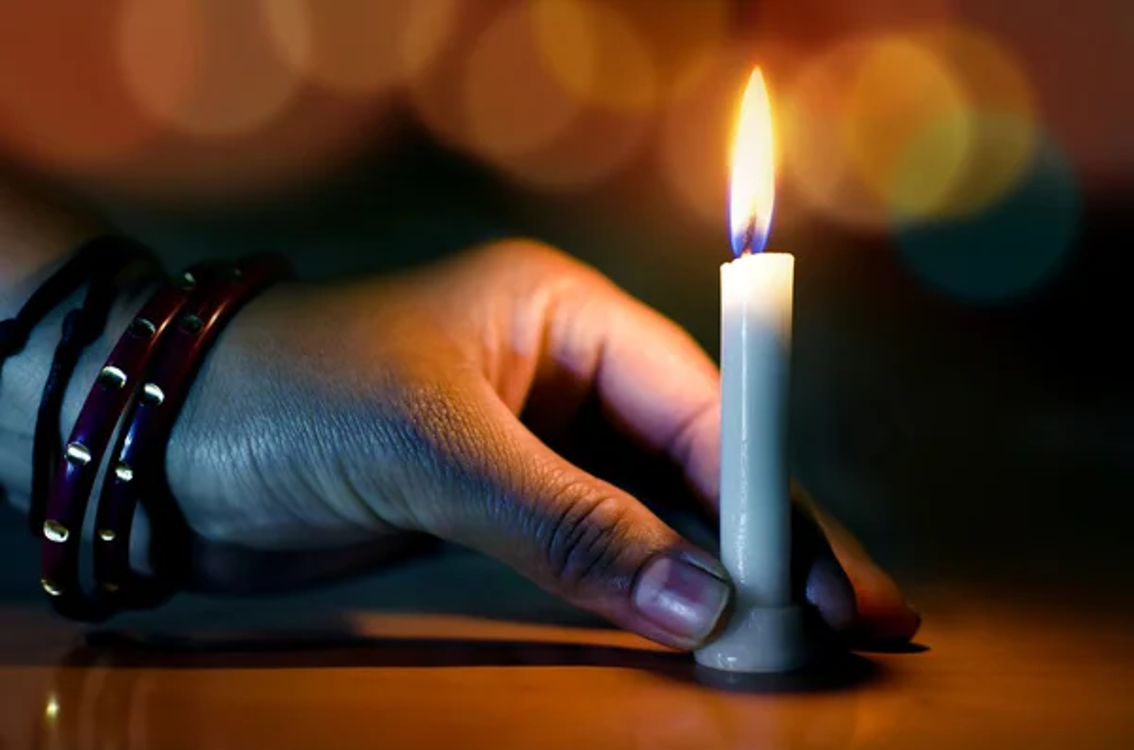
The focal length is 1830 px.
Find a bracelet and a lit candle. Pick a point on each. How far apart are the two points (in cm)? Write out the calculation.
Bracelet: pixel (140, 450), depth: about 38.3 cm
Lit candle: pixel (755, 416), depth: about 35.2 cm
Offset in the image plane: about 12.6 cm
Depth offset = 38.3 - 35.2 = 3.1 cm
Total distance = sqrt(offset in the image plane^2 + depth offset^2) = sqrt(12.6^2 + 3.1^2) = 13.0 cm
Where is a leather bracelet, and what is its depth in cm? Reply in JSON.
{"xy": [97, 443], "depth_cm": 37.6}
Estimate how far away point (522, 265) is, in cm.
44.9
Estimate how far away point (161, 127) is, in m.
0.57
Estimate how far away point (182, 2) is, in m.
0.56
